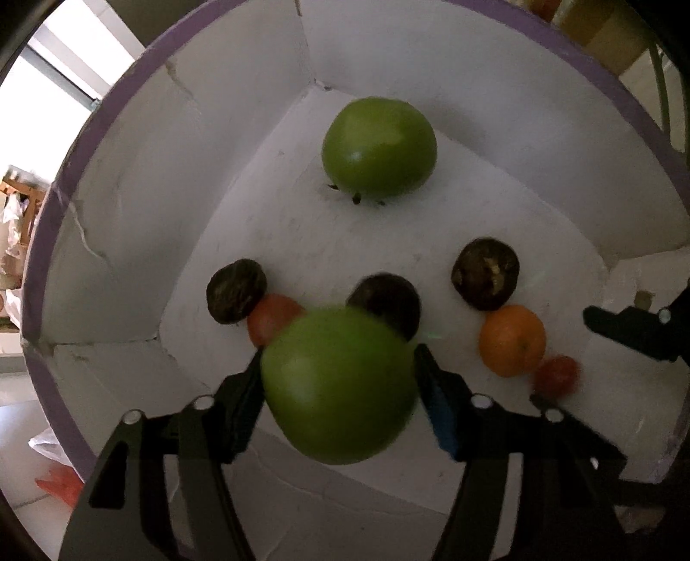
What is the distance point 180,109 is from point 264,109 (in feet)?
0.22

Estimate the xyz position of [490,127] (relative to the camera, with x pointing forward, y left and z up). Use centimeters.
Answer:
(13.2, -9.5, 10.2)

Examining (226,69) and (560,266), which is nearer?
(226,69)

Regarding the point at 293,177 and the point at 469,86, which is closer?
the point at 469,86

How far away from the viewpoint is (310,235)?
0.539 feet

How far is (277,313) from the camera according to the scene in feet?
0.44

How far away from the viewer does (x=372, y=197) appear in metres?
0.14

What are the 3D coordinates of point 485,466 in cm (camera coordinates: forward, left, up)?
(4.5, -3.3, -4.2)

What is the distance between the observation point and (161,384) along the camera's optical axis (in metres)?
0.13

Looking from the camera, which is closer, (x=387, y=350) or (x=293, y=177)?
(x=387, y=350)

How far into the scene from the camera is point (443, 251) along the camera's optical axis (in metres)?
0.16

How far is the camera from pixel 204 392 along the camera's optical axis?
155 millimetres

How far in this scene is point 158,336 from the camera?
0.17 metres

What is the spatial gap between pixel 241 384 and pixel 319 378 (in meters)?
0.03

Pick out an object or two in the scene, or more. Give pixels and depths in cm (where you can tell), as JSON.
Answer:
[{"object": "tiled floor", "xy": [26, 414]}, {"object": "green apple", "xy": [341, 384], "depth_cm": 7.1}, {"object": "orange bag", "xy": [61, 483]}]

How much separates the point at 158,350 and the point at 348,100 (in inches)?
9.35

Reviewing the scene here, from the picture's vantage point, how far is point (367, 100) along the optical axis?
0.11m

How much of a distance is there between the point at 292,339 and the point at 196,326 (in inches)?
4.86
